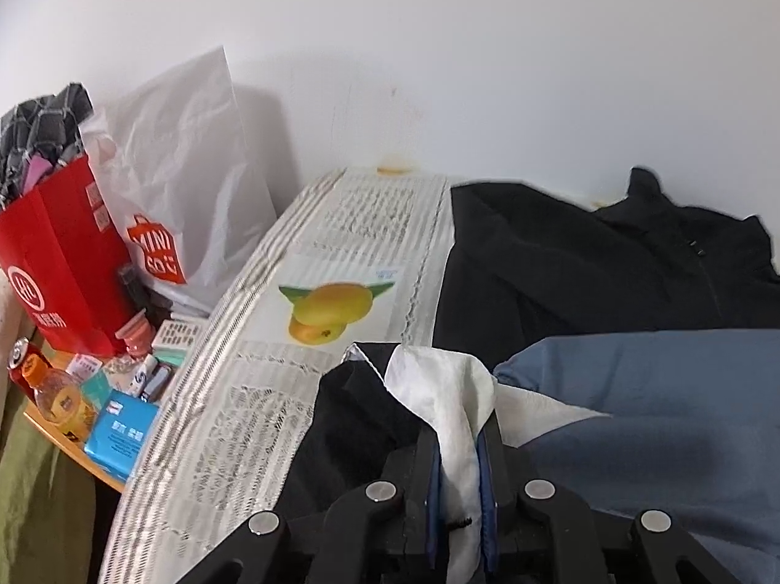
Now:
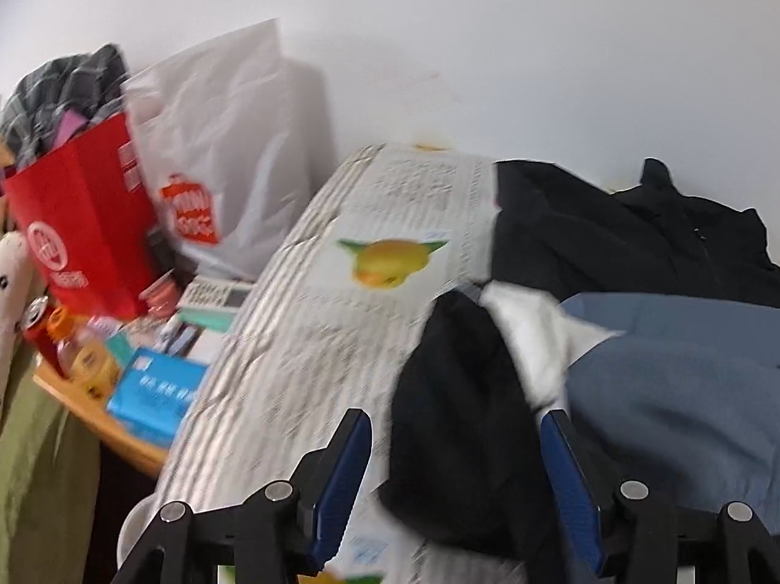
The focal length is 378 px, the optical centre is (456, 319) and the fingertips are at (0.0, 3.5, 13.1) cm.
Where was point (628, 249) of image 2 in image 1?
[608, 276]
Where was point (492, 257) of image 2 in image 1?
[439, 300]
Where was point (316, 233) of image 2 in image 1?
[259, 279]
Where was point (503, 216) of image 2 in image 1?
[455, 251]
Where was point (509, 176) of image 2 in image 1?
[464, 203]
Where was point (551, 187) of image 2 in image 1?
[515, 211]
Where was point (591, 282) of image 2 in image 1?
[560, 322]
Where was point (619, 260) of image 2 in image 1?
[595, 290]
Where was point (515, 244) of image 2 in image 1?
[466, 283]
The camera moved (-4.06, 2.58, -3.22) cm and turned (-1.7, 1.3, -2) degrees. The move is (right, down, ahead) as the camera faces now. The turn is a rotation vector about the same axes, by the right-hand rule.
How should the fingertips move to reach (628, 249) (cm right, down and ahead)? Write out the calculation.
Same point in image 1: (608, 276)
Lens distortion: too large to triangulate
Depth ~ 30.1 cm
Right of the camera ~ 15.0 cm
Down from the camera ~ -6.2 cm
Offset = (right, down, depth) - fingertips = (15.0, -6.2, 30.1) - (0.0, 3.5, 13.1) = (15.0, -9.7, 17.0) cm
Between the fingers? no
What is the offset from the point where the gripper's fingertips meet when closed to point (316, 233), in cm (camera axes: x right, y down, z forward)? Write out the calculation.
Same point in image 1: (259, 279)
Lens distortion: too large to triangulate
Depth ~ 28.9 cm
Right of the camera ~ -11.5 cm
Down from the camera ~ -7.1 cm
Offset = (right, down, depth) - fingertips = (-11.5, -7.1, 28.9) - (0.0, 3.5, 13.1) = (-11.5, -10.6, 15.8) cm
Between the fingers? no
